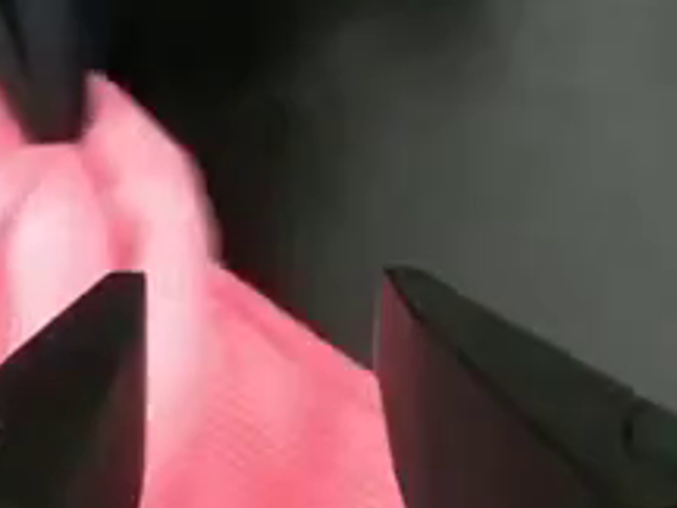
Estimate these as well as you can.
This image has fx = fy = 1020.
Comparing point (499, 346) with point (267, 233), the nearer to the camera is point (499, 346).
Going straight from point (340, 333) to point (622, 36) covers 7.8 cm.
The actual distance between point (167, 217) and point (51, 249) is close to 2.3 cm.
